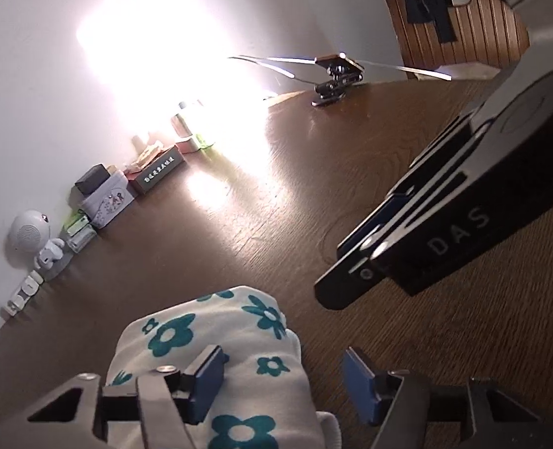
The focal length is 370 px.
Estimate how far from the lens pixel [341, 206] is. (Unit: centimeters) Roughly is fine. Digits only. 31
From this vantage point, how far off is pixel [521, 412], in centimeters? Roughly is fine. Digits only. 6
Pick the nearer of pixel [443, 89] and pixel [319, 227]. pixel [319, 227]
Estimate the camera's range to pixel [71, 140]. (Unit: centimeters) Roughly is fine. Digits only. 64
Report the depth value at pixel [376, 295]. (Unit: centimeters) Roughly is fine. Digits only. 22
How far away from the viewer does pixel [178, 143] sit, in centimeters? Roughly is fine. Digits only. 70
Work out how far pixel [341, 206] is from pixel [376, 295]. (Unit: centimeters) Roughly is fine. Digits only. 11
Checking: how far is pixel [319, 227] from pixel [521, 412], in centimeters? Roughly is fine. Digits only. 24
